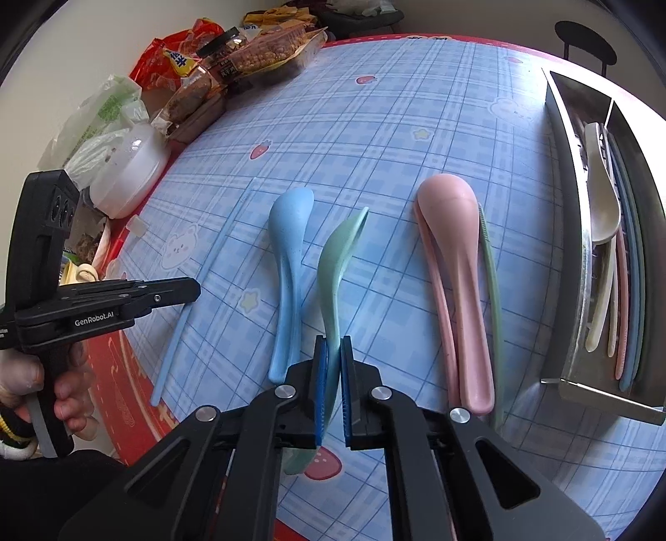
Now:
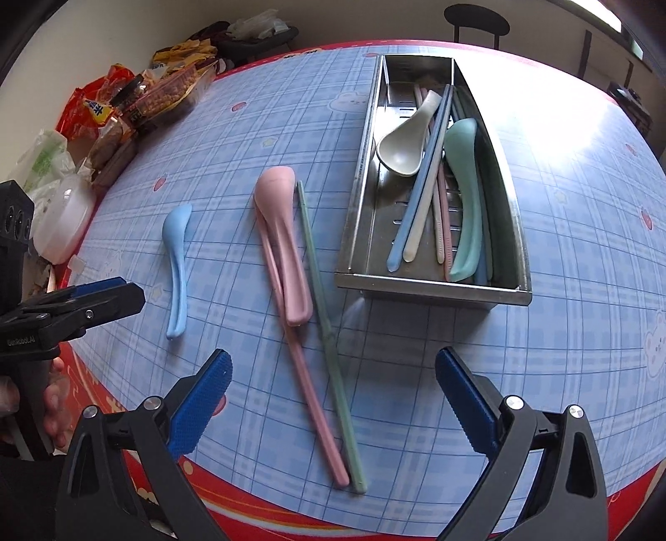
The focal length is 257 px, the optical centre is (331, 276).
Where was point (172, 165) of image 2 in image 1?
[277, 132]
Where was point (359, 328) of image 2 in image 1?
[527, 417]
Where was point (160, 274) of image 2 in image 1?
[257, 275]
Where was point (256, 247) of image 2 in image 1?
[419, 283]
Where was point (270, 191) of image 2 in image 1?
[452, 212]
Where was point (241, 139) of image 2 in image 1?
[380, 120]
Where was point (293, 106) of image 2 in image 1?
[444, 97]
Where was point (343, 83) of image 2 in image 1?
[497, 86]
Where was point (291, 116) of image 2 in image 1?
[445, 109]
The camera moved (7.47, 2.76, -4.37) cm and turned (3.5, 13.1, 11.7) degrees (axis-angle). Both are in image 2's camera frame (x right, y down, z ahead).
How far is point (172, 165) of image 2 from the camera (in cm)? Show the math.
Match in image 1: (277, 132)
Lens distortion: too large to triangulate
Depth ≈ 28.6 cm
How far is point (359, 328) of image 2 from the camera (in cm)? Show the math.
Match in image 1: (527, 417)
Lens distortion: too large to triangulate
Depth ≈ 14.9 cm
